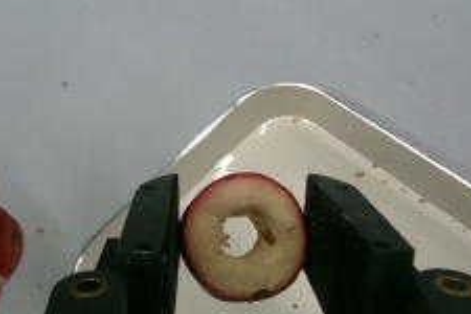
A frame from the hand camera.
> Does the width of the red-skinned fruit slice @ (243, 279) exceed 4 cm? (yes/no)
No.
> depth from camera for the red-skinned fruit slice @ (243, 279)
8.3 cm.
